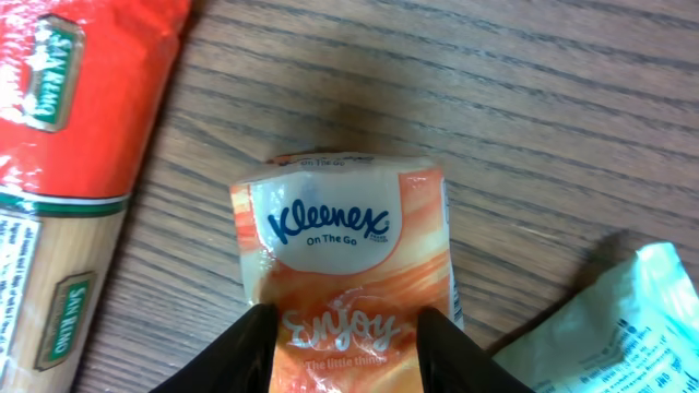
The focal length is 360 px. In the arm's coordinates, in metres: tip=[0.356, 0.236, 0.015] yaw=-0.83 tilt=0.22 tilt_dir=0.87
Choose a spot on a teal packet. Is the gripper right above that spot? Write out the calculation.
Teal packet: at (615, 344)
Where the gripper would land: (345, 325)
Gap right in the image ≈ 0.068 m
Gap up in the image ≈ -0.001 m
Image right, in the arm's axes = (cos(yaw), sin(yaw)) = (cos(-0.83), sin(-0.83)) = (0.675, -0.738)
Image up, in the arm's axes = (-sin(yaw), cos(yaw)) = (0.738, 0.675)
Move = gap right × image right + gap up × image up = 0.068 × (0.675, -0.738) + (-0.001) × (0.738, 0.675) = (0.045, -0.051) m
Target = tip + move = (0.356, 0.236) + (0.045, -0.051) = (0.401, 0.185) m
Length of the move = √(0.045² + (-0.051)²) = 0.068 m
Lined up (within 0.02 m)? 0.068 ≥ 0.02, so no
